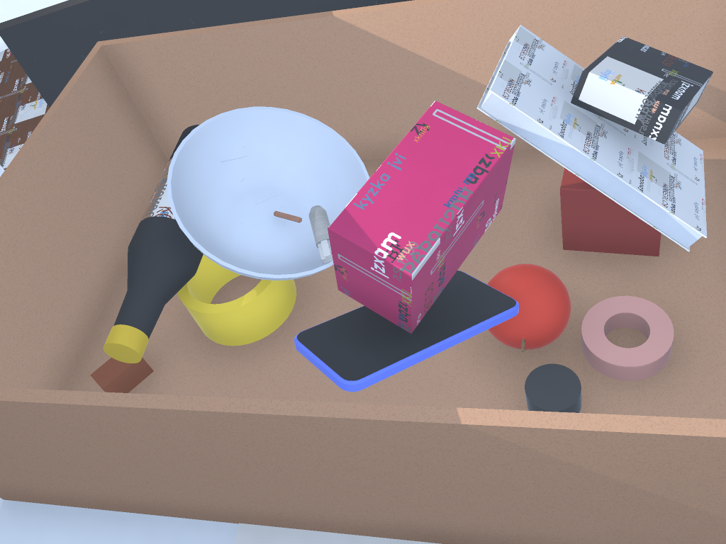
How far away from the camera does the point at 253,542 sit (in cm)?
51.0

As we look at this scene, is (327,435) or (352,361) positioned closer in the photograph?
(327,435)

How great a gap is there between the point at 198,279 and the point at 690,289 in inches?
16.36

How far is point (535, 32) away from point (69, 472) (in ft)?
1.650

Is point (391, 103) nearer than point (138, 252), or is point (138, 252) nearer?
point (138, 252)

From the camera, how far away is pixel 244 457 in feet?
1.393

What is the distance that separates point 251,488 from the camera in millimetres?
462

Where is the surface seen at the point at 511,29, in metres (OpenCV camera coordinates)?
(0.126, -0.206, 0.608)

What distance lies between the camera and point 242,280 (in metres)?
0.682

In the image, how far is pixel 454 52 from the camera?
0.635 m

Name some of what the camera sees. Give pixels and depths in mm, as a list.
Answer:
- box (420,214): 426 mm
- plug (321,231): 549 mm

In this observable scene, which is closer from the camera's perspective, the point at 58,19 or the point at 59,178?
the point at 59,178

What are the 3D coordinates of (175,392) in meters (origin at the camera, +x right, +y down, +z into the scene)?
(-0.161, 0.104, 0.613)

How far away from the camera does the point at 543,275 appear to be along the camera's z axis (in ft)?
1.712

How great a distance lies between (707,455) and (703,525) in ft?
0.266

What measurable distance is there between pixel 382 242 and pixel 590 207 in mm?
226

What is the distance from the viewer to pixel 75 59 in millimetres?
911

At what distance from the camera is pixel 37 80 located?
3.025 feet
